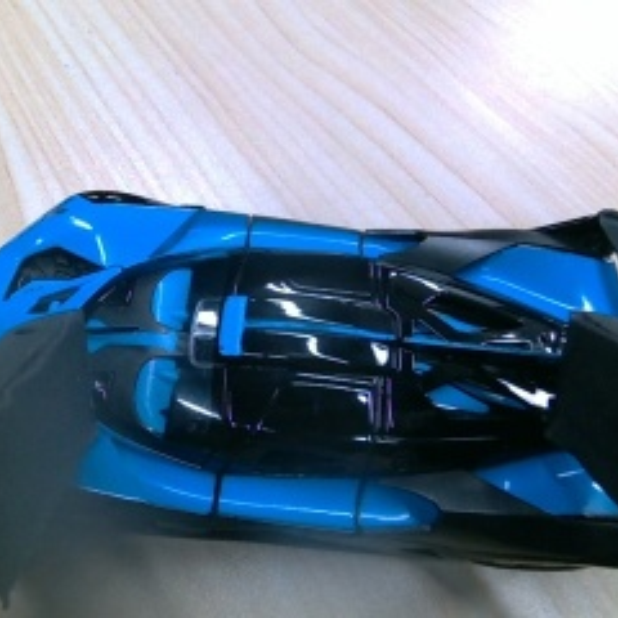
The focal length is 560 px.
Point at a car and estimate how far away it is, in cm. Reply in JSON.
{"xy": [323, 359], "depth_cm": 9.4}
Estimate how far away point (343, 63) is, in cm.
18.2
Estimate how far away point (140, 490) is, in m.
0.094
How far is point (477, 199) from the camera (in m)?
0.158
